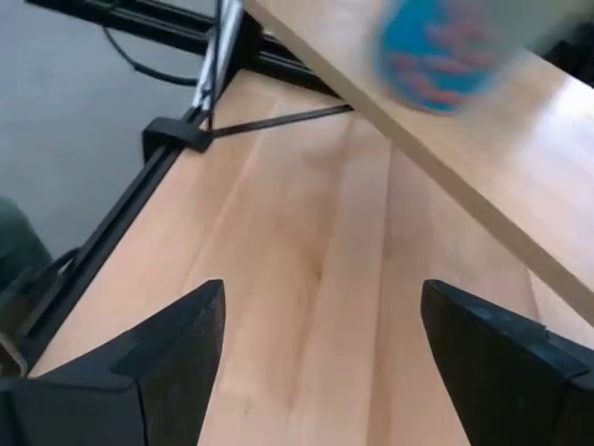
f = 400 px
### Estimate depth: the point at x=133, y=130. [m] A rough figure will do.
about 1.60 m

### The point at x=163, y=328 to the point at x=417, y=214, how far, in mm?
about 338 mm

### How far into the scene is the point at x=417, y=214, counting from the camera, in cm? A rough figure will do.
about 38 cm

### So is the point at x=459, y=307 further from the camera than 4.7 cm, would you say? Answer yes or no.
yes

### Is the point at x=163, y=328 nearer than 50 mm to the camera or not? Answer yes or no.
no

